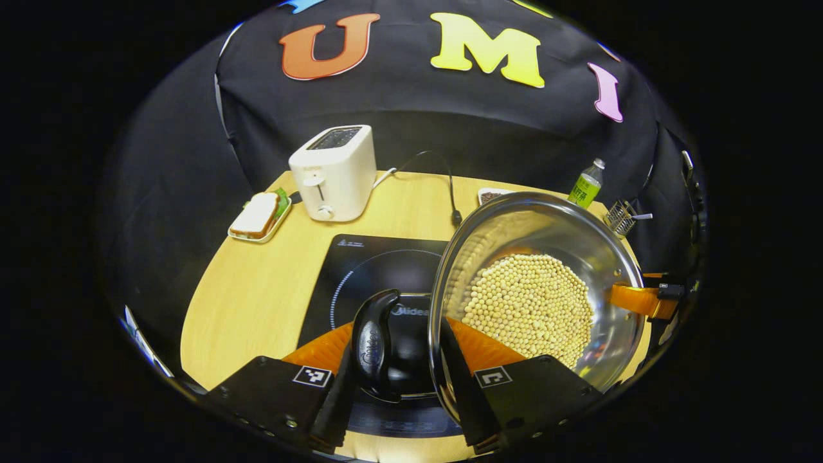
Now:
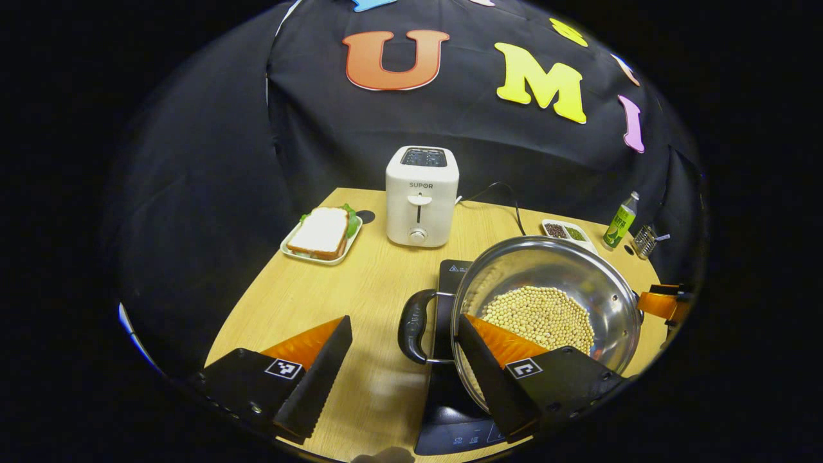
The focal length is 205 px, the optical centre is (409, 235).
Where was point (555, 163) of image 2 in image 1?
[507, 129]
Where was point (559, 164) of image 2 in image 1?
[511, 130]
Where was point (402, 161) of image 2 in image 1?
[313, 145]
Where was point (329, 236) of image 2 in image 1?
[260, 218]
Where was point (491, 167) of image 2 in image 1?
[431, 137]
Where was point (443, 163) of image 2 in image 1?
[348, 142]
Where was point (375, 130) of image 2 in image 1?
[313, 115]
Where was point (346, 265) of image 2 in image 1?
[274, 242]
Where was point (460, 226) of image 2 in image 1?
[388, 198]
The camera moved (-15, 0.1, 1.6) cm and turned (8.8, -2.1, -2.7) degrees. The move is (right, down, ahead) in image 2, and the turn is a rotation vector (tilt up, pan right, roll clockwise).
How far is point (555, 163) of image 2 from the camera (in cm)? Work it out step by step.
In image 1: (507, 129)
Lens distortion: too large to triangulate
Depth by eye ≈ 49.7 cm
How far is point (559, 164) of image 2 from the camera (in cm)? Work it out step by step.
In image 1: (511, 130)
Lens distortion: too large to triangulate
Depth by eye ≈ 50.0 cm
